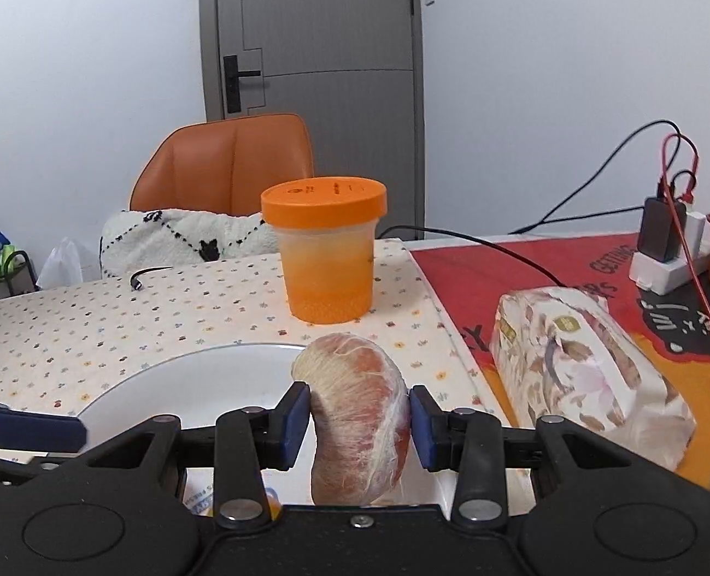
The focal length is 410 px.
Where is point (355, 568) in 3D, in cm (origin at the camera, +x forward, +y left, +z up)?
(4.5, 0.0, -3.7)

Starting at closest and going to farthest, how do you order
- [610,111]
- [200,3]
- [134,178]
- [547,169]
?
[610,111] < [547,169] < [200,3] < [134,178]

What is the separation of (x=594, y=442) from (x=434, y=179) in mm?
1646

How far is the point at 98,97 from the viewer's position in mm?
1315

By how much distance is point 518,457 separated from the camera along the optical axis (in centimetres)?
8.7

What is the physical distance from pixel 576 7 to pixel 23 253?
7.274 feet

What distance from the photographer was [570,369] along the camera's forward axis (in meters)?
0.18

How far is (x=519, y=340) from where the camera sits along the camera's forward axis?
0.773ft

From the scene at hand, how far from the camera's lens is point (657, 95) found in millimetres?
502

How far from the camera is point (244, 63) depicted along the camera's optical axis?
1.39 metres

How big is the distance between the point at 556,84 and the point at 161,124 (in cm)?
142.6

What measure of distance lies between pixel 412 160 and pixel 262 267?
1396 mm

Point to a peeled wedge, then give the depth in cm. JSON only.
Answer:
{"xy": [361, 420], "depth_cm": 12.7}

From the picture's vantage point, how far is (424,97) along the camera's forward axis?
157.0cm

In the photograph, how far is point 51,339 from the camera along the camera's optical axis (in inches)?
13.17

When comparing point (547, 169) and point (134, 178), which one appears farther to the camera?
point (134, 178)

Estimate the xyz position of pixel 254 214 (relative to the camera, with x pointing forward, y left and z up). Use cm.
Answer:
(80.2, 20.3, 14.8)

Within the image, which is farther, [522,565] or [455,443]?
[455,443]
